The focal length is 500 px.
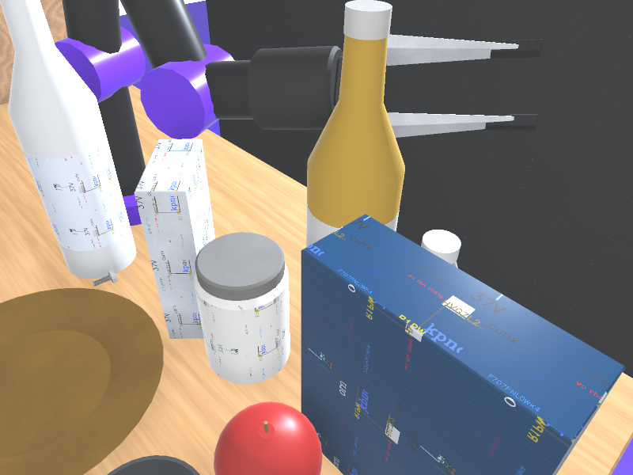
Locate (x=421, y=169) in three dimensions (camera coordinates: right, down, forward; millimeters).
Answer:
(182, -119, 860)

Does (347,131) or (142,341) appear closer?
(347,131)

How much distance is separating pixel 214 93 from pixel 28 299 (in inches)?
11.13

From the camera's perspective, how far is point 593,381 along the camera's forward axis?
0.724 feet

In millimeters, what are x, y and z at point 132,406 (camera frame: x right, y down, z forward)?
(-152, 140, 410)

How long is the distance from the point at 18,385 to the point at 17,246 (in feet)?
0.71

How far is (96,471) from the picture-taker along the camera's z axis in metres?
0.38

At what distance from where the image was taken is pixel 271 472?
0.32 m

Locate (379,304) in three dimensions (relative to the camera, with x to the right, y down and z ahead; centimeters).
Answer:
(3.2, 3.4, 25.6)

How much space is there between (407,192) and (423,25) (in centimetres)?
28.8

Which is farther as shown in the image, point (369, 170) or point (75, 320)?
point (75, 320)

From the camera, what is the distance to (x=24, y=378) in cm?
43.9

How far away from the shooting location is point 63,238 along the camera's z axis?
517 mm

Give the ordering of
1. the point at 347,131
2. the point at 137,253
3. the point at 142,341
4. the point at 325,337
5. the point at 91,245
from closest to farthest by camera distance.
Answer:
1. the point at 325,337
2. the point at 347,131
3. the point at 142,341
4. the point at 91,245
5. the point at 137,253

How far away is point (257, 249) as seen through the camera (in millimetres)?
406

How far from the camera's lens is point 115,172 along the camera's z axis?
1.695ft

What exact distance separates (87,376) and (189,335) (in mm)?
94

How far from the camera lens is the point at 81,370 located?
0.45 m

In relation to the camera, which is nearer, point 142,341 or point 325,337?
point 325,337

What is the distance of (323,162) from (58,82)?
0.832 ft

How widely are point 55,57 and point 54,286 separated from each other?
0.24m

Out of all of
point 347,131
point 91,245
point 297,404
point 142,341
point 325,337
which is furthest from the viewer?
point 91,245

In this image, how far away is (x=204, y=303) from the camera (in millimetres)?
390
